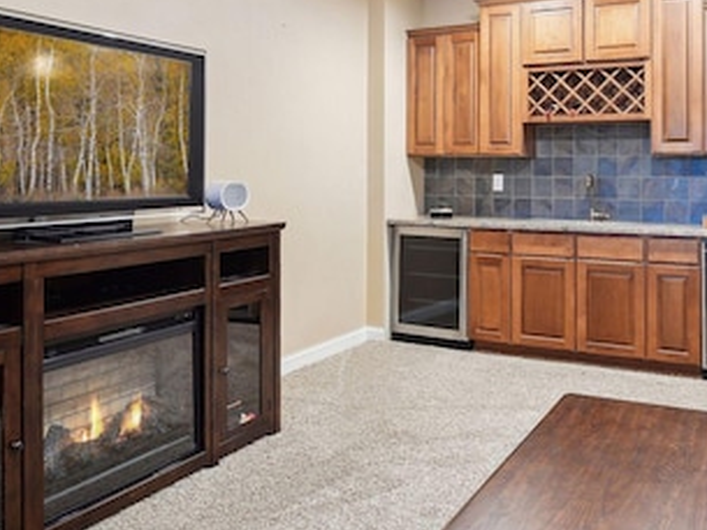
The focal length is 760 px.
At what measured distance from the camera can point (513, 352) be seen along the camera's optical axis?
201 inches

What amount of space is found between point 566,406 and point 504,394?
5.40ft

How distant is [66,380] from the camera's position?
8.83 feet

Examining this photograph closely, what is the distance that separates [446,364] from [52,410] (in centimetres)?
270

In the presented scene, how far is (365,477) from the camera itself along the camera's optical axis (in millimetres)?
3153

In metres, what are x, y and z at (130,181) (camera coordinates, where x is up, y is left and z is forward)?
(0.34, 0.88, 3.04)

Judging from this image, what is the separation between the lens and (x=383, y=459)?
334cm

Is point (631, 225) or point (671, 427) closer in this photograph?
point (671, 427)

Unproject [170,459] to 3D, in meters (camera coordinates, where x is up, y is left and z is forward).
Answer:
(-0.75, 0.71, 3.13)

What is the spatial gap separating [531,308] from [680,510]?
125 inches

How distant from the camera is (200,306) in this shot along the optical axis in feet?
10.4

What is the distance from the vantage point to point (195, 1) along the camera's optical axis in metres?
3.81

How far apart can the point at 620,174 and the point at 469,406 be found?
2.21 metres

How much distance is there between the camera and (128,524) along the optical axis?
279 centimetres

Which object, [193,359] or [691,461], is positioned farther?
[193,359]

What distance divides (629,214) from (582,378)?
1.35 m

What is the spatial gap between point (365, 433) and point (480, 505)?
1867mm

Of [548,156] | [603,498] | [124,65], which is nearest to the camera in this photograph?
[603,498]

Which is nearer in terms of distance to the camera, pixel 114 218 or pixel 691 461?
pixel 691 461

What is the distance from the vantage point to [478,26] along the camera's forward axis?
17.2 feet

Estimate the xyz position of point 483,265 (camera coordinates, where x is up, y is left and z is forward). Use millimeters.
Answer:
(9, -871, 5098)

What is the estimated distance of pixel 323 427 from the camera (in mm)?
3748

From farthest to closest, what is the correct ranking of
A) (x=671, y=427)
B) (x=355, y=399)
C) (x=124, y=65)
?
(x=355, y=399)
(x=124, y=65)
(x=671, y=427)
